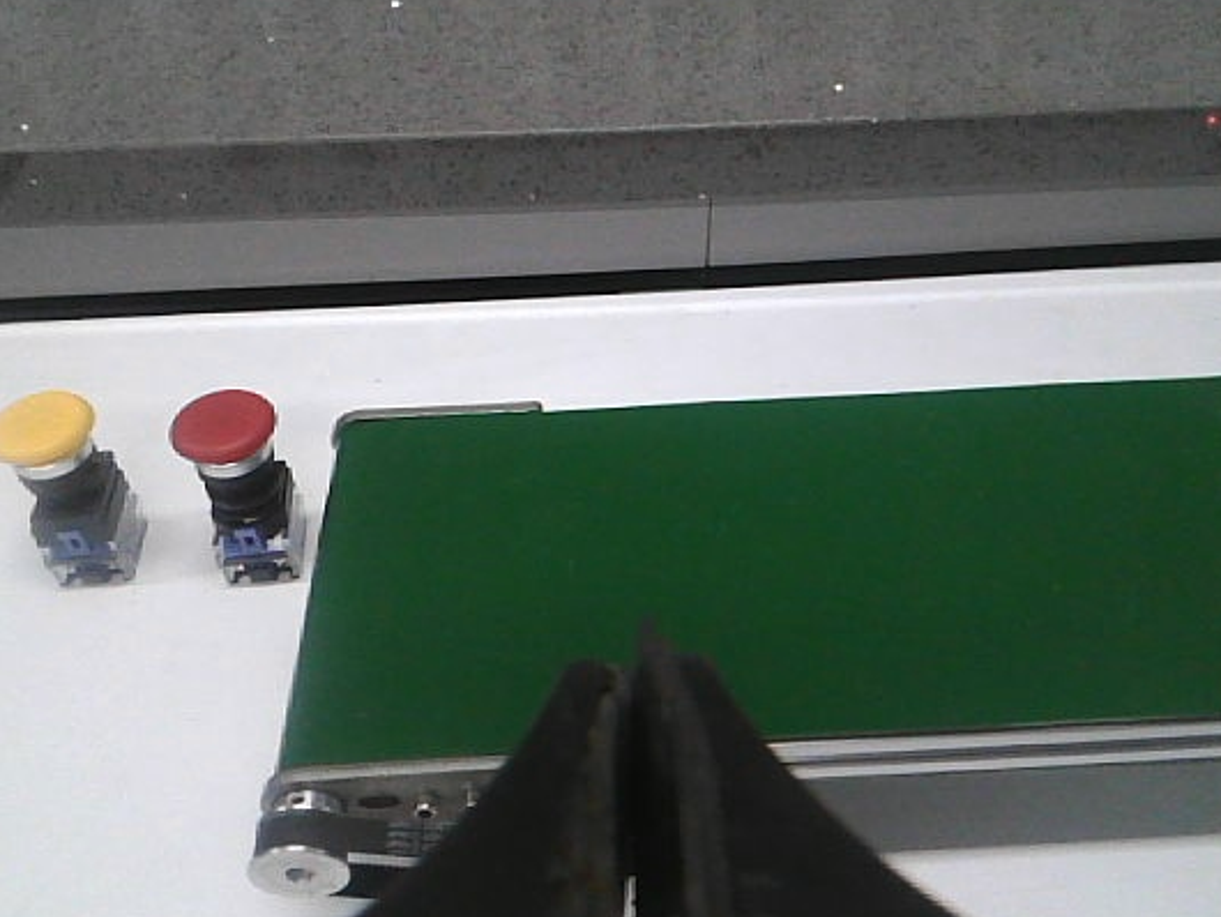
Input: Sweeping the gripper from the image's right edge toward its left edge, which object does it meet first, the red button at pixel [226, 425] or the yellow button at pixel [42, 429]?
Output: the red button
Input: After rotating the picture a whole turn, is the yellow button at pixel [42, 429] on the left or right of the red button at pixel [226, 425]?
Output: left
